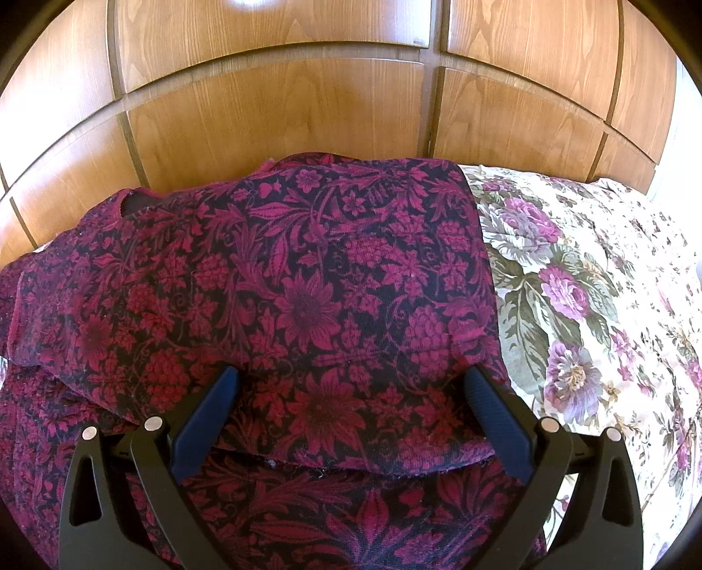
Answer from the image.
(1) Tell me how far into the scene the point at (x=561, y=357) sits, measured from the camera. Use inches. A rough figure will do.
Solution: 5 in
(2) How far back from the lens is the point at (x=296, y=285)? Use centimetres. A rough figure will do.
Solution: 12 cm
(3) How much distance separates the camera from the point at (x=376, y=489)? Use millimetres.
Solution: 84 mm
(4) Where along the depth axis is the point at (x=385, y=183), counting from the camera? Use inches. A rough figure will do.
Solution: 5 in
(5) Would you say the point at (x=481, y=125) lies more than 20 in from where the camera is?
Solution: no
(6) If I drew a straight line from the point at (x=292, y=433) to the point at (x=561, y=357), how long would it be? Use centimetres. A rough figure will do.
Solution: 16 cm
